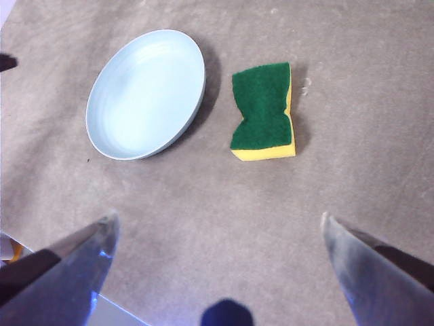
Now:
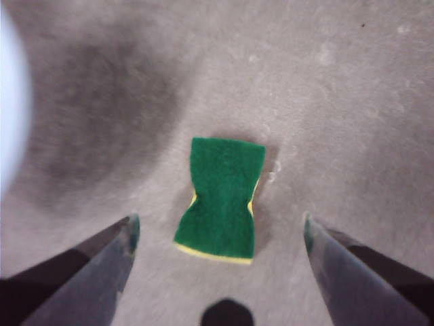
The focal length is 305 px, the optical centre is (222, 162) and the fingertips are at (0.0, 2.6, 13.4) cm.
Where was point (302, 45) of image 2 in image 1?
out of view
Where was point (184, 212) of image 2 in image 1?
[235, 129]
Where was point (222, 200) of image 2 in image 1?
[261, 109]
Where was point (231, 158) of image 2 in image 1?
[262, 78]
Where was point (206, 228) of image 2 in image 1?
[251, 132]
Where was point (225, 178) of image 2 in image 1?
[260, 93]
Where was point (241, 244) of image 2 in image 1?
[280, 133]
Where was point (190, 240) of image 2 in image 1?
[241, 142]
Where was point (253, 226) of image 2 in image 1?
[289, 122]
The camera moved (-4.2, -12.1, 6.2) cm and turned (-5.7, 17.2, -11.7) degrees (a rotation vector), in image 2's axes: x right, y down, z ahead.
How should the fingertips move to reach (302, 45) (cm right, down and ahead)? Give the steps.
Same point in image 1: out of view, so can't triangulate
Depth: about 32.7 cm
Right of the camera: about 8.5 cm
Down from the camera: about -12.4 cm
From the fingertips = (right, down, depth) - fingertips = (8.5, -12.4, 32.7) - (0.0, 2.6, 13.4) = (8.5, -15.0, 19.3) cm
Would the fingertips close on that exact spot? no
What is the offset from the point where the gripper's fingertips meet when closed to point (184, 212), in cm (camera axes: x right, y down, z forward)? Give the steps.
Same point in image 1: (235, 129)
Lens distortion: small
Corrected for the turn = (235, 129) rotated by (5.7, -17.2, 11.7) degrees = (152, 90)
Shift in y = 90 - 212 = -122 px
Pixels from centre = 90 - 162 = -72 px
Depth = (focal length * move down - pixels from centre * move ahead) / shift = (305 * (-12.1) - (-72) * 6.2) / (-122) = (-3690.5 - (-446.4)) / (-122) = -3244.1 / (-122) = 26.6 cm
Right of the camera = (x - centre x) * depth / focal length = (184 - 222) * 26.6 / 305 = -3.3 cm
Down from the camera = (y - centre y) * depth / focal length = (212 - 162) * 26.6 / 305 = 4.4 cm
From the fingertips = (right, down, depth) - fingertips = (-3.3, 4.4, 26.6) - (0.0, 2.6, 13.4) = (-3.3, 1.8, 13.2) cm
Would the fingertips close on that exact spot? no
